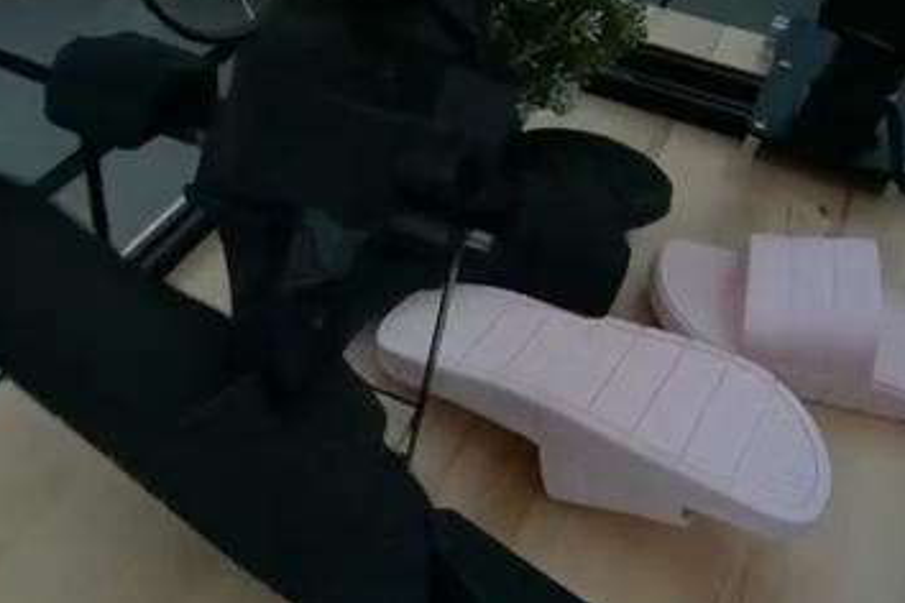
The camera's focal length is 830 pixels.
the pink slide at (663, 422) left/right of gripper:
right
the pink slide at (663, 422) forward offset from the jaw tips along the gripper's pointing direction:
28.3 centimeters
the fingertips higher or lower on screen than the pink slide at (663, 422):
lower
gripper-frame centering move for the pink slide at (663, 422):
right by 14.3 centimeters; down by 8.9 centimeters
